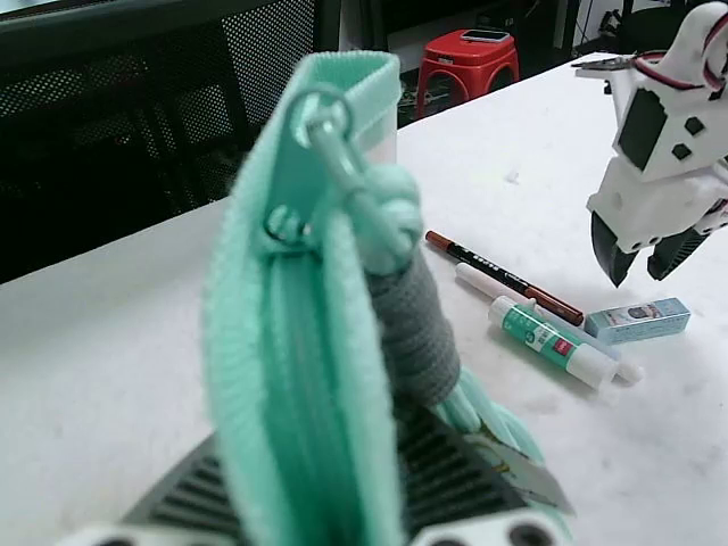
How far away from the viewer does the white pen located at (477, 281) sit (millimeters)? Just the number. 392
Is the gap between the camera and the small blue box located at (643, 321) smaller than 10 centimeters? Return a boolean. False
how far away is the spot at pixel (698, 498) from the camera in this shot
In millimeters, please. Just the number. 260
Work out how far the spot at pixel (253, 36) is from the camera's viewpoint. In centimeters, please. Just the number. 52.3
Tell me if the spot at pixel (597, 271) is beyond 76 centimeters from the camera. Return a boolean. False
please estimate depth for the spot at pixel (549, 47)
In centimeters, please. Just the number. 215.8
